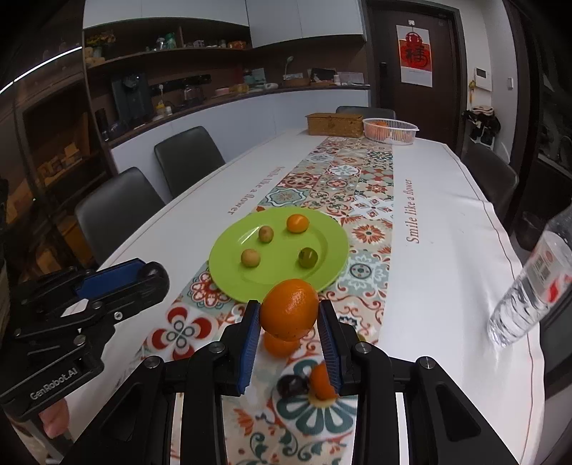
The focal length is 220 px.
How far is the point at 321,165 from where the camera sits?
0.633 m

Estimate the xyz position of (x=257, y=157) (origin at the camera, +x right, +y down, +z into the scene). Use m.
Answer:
(-0.120, -0.328, 0.766)

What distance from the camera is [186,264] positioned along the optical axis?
0.362 metres

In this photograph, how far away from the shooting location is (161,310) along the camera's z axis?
289 mm

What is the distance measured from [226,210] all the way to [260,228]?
0.162 m

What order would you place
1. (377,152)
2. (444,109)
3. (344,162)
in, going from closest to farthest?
1. (344,162)
2. (377,152)
3. (444,109)

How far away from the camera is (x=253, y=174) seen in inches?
24.97

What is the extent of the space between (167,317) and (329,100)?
76.63 inches

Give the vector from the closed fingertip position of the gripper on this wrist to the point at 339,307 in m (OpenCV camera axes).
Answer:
(0.062, 0.041, 0.138)

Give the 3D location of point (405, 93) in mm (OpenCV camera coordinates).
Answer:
(1153, -1517, 1564)

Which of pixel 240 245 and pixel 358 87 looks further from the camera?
pixel 358 87

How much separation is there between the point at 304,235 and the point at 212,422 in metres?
0.340

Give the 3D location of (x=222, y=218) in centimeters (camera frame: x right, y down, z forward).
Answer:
(-14.7, -6.2, 46.6)

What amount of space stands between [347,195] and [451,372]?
404mm

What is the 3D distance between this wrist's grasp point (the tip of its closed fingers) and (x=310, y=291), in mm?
23

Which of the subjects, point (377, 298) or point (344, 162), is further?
point (344, 162)

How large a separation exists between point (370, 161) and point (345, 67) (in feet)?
5.443

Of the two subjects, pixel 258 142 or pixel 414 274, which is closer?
pixel 414 274

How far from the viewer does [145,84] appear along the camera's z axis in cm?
92.6

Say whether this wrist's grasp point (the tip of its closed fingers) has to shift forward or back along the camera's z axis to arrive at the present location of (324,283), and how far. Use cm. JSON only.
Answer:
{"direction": "forward", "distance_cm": 14.4}

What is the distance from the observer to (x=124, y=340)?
0.808 feet

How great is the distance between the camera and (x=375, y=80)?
1.518m

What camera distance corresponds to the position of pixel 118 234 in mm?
690

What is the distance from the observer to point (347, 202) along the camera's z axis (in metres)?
0.452

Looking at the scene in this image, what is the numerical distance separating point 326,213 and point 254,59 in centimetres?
232.5

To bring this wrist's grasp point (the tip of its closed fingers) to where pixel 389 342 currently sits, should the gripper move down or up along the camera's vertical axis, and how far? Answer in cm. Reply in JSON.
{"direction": "down", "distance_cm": 7.4}

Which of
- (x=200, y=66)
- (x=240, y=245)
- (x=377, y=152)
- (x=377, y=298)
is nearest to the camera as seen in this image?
(x=377, y=298)
